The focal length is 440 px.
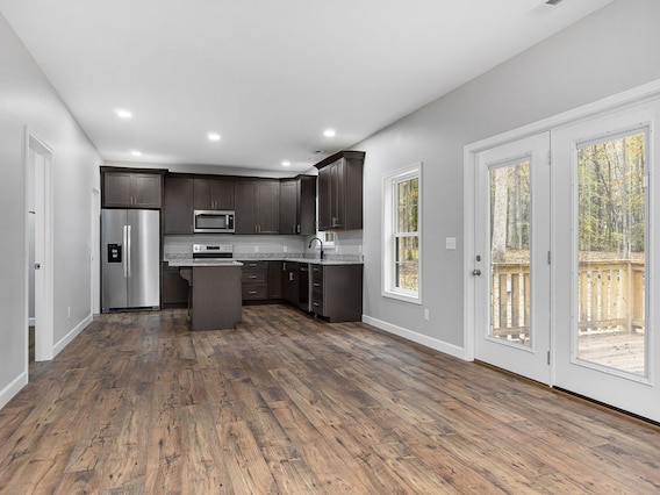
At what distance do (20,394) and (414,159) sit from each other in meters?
4.32

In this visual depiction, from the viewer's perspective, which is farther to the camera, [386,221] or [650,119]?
[386,221]

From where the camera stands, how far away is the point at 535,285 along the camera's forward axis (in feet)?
11.6

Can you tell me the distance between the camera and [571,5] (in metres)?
2.90

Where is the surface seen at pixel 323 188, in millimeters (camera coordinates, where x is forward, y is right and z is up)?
(7120, -103, 941)

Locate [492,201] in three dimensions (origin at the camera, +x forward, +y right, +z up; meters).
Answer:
(4.04, 1.47, 0.42)

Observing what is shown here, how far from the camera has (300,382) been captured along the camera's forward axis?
11.8 feet

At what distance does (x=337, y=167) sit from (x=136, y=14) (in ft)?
12.9

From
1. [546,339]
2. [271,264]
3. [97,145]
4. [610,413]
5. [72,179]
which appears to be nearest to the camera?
[610,413]

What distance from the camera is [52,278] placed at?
4.24 m

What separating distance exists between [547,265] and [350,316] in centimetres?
341

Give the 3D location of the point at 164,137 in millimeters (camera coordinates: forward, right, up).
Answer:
(6296, -2358, 1563)

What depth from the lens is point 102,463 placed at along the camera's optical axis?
7.22 feet

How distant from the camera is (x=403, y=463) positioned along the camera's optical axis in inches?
87.7

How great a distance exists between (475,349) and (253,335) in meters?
2.70

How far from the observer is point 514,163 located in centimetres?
377

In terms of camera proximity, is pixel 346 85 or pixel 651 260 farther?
pixel 346 85

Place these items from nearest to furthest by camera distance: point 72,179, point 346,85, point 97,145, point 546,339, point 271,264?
1. point 546,339
2. point 346,85
3. point 72,179
4. point 97,145
5. point 271,264

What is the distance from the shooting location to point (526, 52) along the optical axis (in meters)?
3.55

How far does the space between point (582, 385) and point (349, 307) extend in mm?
3602

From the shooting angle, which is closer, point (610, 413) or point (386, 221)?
point (610, 413)

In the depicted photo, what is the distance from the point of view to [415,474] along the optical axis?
2.11m

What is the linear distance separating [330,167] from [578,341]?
4488 mm
